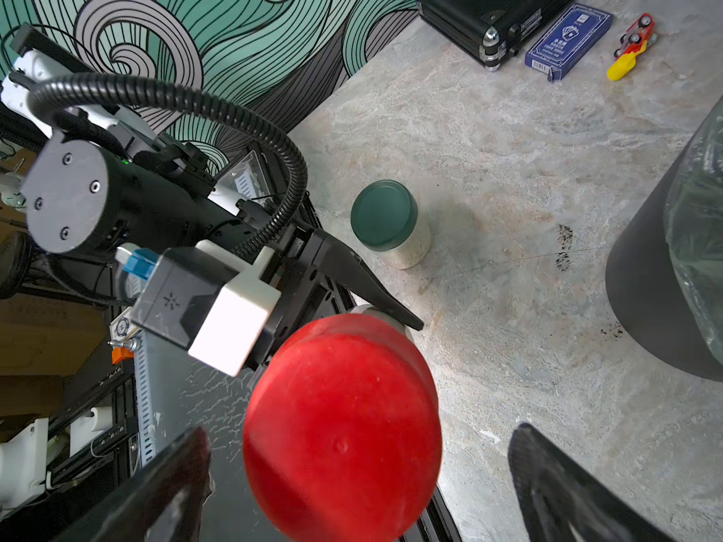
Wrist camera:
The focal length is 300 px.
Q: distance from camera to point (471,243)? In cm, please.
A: About 43.3 cm
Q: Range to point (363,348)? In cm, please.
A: About 9.0 cm
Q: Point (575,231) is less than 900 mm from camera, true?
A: Yes
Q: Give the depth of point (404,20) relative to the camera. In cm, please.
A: About 61.1 cm
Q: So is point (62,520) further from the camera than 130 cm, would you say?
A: No
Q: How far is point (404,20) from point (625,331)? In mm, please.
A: About 630 mm
